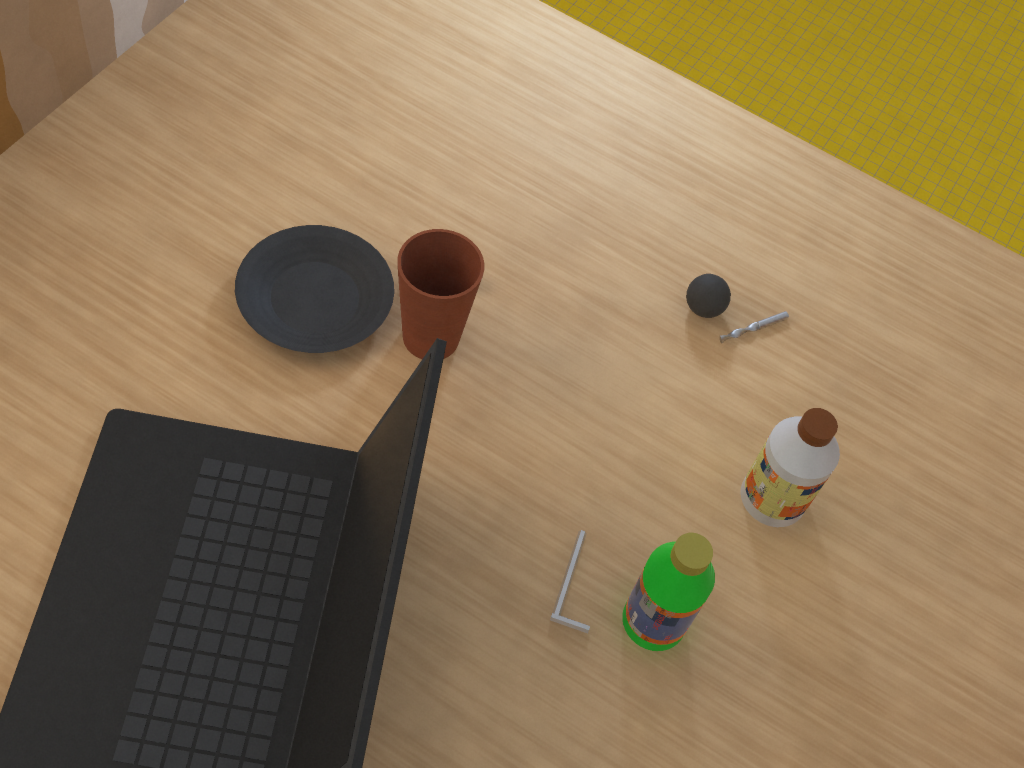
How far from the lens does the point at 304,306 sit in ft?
4.083

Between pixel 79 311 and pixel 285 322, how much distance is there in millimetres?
186

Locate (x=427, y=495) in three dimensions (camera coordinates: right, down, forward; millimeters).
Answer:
(-74, 97, 1160)

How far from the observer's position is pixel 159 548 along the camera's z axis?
109.0 cm

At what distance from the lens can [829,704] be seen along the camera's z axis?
1.105 meters

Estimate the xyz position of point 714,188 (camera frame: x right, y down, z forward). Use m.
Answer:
(0.212, -0.204, 1.394)

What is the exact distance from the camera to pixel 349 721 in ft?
2.823

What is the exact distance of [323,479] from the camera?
114.1 centimetres

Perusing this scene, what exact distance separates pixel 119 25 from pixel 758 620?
2.826 ft

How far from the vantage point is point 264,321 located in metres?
1.219

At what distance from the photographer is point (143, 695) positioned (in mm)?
1024

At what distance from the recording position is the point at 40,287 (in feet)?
4.014

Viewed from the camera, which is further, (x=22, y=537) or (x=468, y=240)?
(x=468, y=240)

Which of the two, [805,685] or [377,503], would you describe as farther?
[805,685]

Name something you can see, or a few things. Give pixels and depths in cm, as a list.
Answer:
- bottle (670,592): 102.6 cm

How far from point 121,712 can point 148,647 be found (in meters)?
0.054

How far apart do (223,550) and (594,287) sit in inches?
17.52
